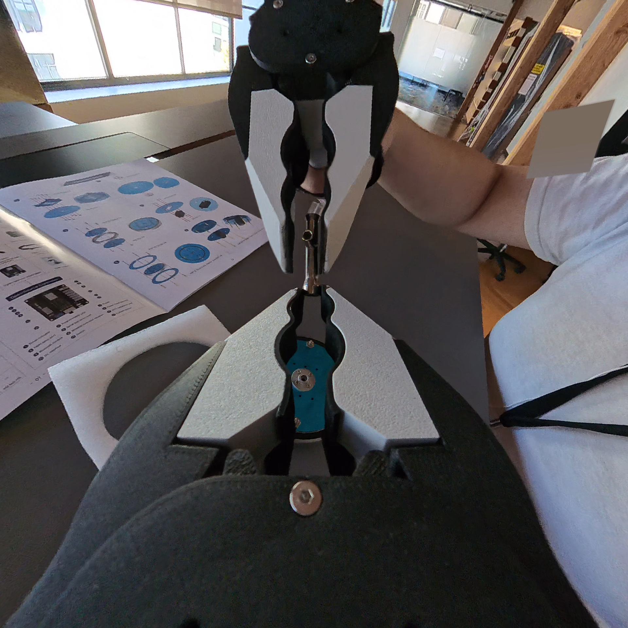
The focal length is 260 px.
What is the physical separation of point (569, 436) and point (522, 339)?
0.112m

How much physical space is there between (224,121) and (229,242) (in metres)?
0.495

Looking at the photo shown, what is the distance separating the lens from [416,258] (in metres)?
0.432

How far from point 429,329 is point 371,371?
0.908 ft

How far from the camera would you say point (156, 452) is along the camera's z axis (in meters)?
0.062

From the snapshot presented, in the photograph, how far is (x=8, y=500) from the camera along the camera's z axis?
0.510 feet

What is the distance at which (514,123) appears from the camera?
4258 mm

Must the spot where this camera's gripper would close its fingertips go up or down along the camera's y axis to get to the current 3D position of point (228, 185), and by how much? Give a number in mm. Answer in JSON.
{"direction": "up", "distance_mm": 207}

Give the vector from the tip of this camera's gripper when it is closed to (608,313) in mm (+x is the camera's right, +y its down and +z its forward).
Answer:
(267, 14, 86)

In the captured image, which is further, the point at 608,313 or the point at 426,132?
the point at 426,132

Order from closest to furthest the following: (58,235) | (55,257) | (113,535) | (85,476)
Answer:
(113,535) < (85,476) < (55,257) < (58,235)

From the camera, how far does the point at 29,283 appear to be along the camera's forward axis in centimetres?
23.5

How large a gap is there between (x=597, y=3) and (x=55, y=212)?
7.924 meters

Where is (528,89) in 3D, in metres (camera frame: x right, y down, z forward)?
(3.589, -3.758, 4.410)

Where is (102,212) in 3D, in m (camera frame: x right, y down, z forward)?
(-0.272, -0.130, 0.338)

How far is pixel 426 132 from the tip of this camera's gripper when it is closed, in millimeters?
257

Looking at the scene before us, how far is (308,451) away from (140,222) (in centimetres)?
34.3

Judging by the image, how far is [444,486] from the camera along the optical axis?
0.055 meters

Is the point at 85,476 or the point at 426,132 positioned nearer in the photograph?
the point at 85,476

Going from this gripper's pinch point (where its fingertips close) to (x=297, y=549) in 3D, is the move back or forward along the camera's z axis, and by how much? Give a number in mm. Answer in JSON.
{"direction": "back", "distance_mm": 109}

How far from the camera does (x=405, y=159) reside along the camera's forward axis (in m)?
0.289

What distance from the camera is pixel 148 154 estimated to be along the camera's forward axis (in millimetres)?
462

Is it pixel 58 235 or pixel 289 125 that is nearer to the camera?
pixel 289 125

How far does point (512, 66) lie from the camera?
4.535 meters

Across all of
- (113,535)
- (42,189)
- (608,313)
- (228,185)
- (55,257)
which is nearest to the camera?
(113,535)

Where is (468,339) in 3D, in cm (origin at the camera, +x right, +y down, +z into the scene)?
(19.6, 3.2, 33.3)

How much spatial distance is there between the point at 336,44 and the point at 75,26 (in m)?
4.439
